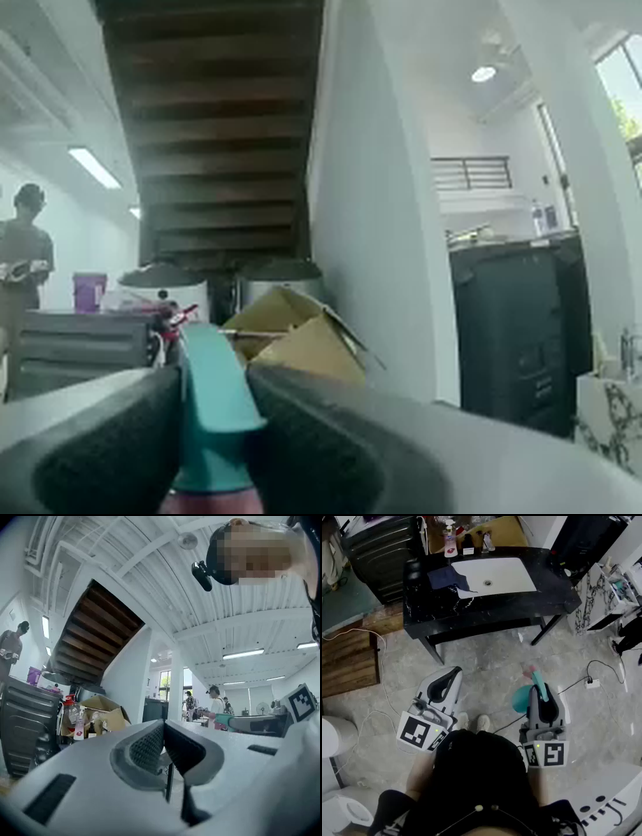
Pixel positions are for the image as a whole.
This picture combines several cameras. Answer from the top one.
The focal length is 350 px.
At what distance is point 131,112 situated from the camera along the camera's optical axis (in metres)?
1.81

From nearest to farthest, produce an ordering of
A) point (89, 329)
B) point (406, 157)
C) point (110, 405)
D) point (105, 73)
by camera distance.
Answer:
point (110, 405) → point (89, 329) → point (406, 157) → point (105, 73)

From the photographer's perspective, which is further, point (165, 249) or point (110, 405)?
point (165, 249)

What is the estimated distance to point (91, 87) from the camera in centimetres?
177.0

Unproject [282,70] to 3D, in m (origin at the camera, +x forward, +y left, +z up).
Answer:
(1.953, 0.191, 1.130)

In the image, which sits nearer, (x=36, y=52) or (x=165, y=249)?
(x=36, y=52)

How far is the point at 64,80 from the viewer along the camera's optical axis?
1.77 meters

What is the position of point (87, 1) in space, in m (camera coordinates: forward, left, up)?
(1.136, 1.059, 1.227)

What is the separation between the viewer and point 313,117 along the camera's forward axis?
83.25 inches

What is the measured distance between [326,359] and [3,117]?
306.5 centimetres

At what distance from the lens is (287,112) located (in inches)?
86.18

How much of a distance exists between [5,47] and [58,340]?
172.7cm

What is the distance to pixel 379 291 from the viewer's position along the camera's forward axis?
173.7cm

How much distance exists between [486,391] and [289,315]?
838 mm

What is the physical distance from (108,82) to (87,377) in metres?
1.85

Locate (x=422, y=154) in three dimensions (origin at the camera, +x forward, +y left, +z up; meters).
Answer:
(1.374, -0.409, 0.389)

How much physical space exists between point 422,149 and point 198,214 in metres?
1.88

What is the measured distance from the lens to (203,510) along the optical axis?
3.67 inches

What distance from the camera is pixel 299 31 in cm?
179.9

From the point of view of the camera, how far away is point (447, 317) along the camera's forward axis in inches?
51.55

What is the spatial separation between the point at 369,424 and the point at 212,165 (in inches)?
95.05

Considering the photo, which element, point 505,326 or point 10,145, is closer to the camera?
point 505,326

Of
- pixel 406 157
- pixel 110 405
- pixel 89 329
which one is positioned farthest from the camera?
pixel 406 157
